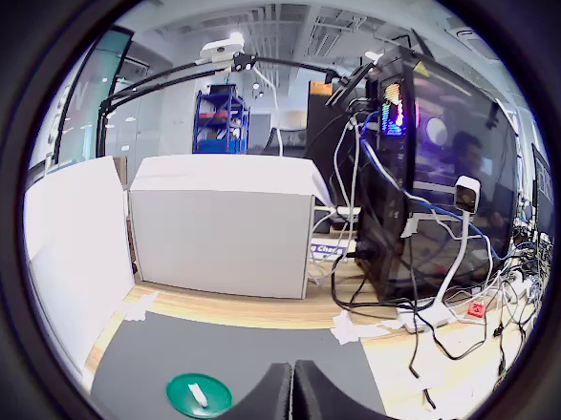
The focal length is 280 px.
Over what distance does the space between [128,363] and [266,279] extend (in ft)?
1.027

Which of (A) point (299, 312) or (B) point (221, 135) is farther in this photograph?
(B) point (221, 135)

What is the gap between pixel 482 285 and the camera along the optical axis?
0.438m

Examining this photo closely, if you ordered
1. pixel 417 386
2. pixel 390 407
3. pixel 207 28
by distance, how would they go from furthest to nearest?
pixel 207 28 → pixel 417 386 → pixel 390 407

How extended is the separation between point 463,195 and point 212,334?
0.449 meters

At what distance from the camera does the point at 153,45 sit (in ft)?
8.033

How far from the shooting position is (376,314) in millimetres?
412

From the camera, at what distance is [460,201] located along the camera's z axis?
1.113 feet

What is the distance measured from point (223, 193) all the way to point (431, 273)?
415 millimetres

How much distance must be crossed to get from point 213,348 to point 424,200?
395 mm

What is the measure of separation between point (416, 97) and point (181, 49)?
4.572 m

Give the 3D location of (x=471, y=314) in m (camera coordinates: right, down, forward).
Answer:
(0.385, 0.207, 0.349)

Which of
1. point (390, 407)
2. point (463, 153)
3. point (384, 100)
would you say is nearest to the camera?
point (390, 407)

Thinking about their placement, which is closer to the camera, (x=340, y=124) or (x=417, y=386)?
(x=417, y=386)

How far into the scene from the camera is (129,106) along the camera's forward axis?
2892 mm

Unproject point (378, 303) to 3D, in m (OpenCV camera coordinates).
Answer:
(0.175, 0.165, 0.431)

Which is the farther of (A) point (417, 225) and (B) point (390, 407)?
(A) point (417, 225)

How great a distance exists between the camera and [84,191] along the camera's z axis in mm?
280

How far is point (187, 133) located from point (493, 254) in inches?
168.60

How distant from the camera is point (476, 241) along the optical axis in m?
0.421

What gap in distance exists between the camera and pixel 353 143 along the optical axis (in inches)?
20.48

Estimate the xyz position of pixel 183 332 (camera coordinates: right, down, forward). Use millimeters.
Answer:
(-149, 185, 344)

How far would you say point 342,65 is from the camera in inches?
167.24
